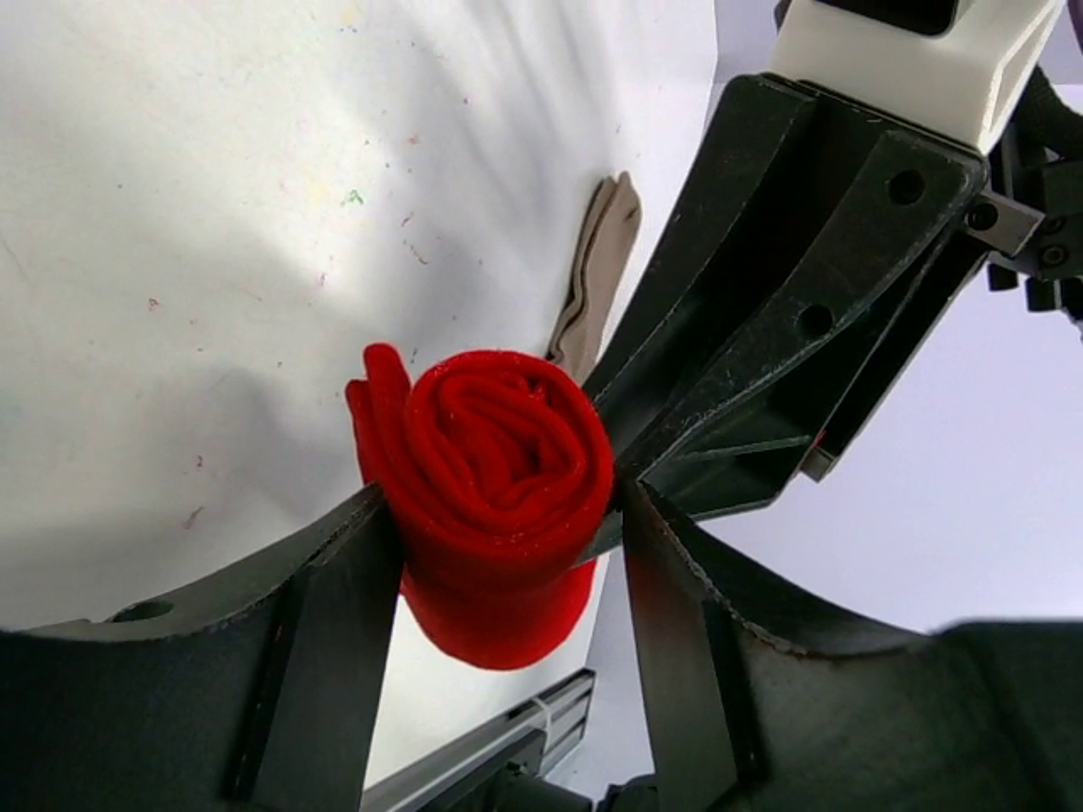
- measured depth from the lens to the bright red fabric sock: 12.0 cm
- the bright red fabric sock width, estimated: 4.1 cm
